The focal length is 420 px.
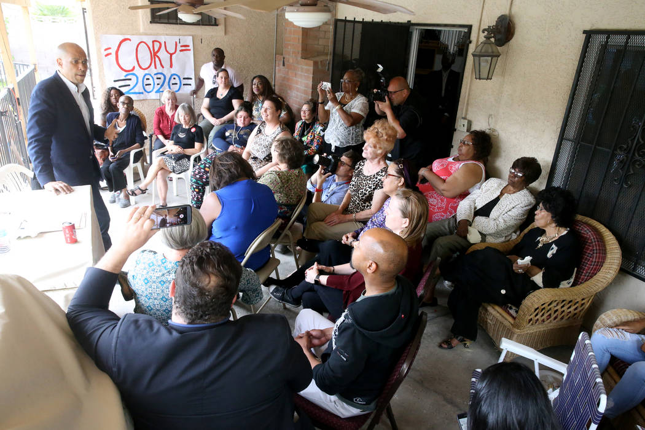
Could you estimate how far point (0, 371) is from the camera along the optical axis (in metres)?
0.84

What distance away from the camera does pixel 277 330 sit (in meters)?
1.21

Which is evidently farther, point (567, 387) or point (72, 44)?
point (72, 44)

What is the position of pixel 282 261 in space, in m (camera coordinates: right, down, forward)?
(-0.34, 0.40, 3.56)

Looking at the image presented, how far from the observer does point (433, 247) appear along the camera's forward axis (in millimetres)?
3109

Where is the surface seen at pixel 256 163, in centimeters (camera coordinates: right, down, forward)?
(-63, -50, 405)

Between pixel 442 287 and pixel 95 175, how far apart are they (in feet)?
9.24

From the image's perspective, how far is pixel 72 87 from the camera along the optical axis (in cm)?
278

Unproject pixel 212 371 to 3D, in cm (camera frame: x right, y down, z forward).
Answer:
(-29, 41, 111)

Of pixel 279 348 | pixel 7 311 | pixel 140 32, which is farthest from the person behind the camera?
pixel 140 32

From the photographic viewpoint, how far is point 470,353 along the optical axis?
8.66ft

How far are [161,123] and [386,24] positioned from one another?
2.78m

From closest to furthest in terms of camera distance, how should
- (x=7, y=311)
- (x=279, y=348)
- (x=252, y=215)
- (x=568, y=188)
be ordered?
(x=7, y=311), (x=279, y=348), (x=252, y=215), (x=568, y=188)

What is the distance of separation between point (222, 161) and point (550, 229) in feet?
6.88

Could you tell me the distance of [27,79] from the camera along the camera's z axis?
581cm

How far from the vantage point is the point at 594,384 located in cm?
145

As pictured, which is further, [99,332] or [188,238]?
[188,238]

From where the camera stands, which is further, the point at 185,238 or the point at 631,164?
the point at 631,164

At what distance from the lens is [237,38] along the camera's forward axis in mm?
6500

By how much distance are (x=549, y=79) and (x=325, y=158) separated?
1.94m

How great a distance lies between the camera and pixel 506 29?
10.9 feet

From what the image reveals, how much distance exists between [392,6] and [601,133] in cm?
160

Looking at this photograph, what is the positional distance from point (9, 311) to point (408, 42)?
443cm
